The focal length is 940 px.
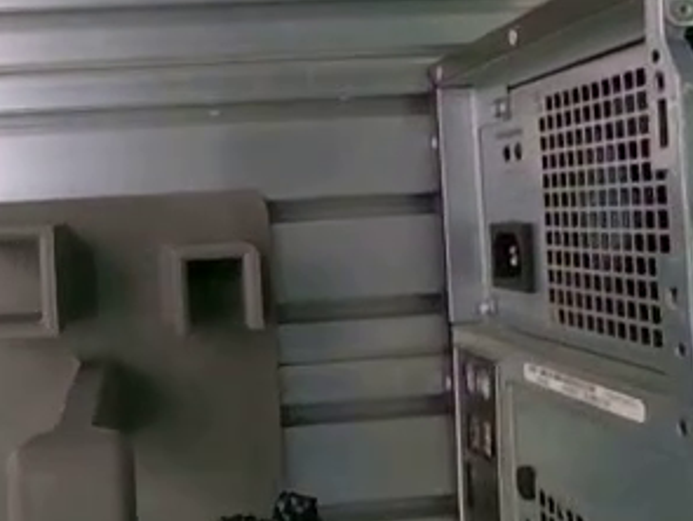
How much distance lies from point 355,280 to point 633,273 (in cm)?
13.3

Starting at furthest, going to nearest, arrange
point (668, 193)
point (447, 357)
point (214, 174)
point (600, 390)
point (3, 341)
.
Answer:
point (447, 357)
point (214, 174)
point (3, 341)
point (600, 390)
point (668, 193)

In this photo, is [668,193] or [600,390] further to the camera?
[600,390]

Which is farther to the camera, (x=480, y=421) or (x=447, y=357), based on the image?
(x=447, y=357)

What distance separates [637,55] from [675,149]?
0.046 meters

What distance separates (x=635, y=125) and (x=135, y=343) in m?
0.192

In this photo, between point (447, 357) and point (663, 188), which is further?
point (447, 357)

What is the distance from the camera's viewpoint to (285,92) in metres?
0.362

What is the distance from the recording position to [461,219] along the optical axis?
0.367 m

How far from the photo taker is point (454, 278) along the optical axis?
36.9 centimetres

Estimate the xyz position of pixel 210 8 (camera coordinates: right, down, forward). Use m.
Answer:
(-0.053, -0.098, 0.354)

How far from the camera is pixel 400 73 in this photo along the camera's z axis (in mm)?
372

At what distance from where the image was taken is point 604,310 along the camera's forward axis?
11.05 inches

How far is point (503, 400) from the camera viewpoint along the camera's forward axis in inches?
12.64

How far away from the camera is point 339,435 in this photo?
1.221 feet

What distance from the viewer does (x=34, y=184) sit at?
341 mm

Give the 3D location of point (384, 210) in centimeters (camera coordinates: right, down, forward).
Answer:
(1.4, -2.0, 37.4)

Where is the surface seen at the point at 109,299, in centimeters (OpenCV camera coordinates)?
(-8.9, 1.5, 34.4)

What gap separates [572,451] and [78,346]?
0.576ft

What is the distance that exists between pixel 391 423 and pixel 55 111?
0.585ft

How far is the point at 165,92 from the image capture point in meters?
0.351

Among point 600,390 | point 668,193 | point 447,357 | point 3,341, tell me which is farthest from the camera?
point 447,357

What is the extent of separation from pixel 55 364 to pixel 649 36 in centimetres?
23.2
